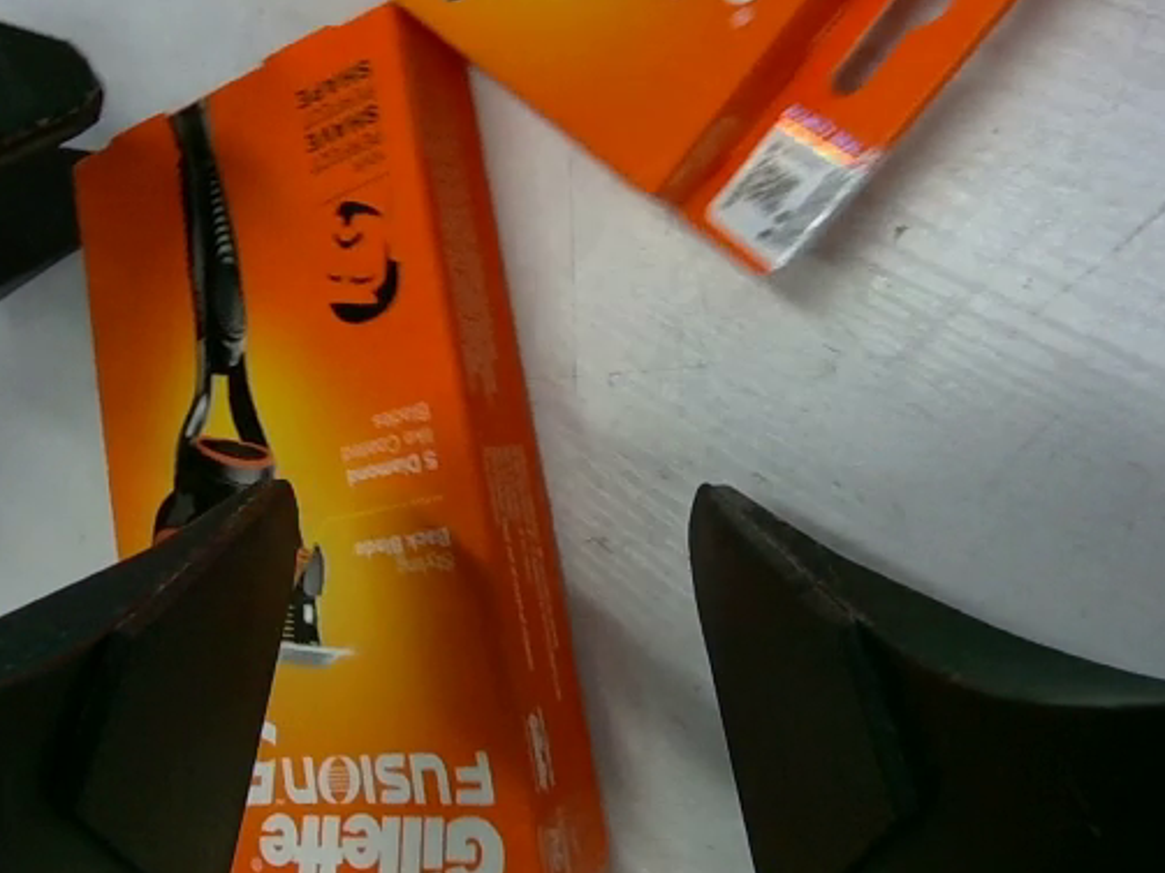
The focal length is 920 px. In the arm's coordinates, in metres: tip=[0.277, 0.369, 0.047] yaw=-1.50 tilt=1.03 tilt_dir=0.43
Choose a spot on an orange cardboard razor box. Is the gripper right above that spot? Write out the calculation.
Orange cardboard razor box: at (737, 5)
Spot straight below the gripper: (580, 478)
Gap right in the picture ≈ 0.040 m
Gap up in the picture ≈ 0.078 m
Picture right, in the arm's axes = (cos(yaw), sin(yaw)) = (cos(-1.50), sin(-1.50)) = (0.071, -0.997)
Picture up, in the arm's axes = (-sin(yaw), cos(yaw)) = (0.997, 0.071)
Move = gap right × picture right + gap up × picture up = 0.040 × (0.071, -0.997) + 0.078 × (0.997, 0.071) = (0.081, -0.034) m
Goal = tip + move = (0.277, 0.369) + (0.081, -0.034) = (0.358, 0.335) m
Length of the move = √(0.081² + (-0.034)²) = 0.088 m
Lined up (within 0.02 m)? 0.088 ≥ 0.02, so no
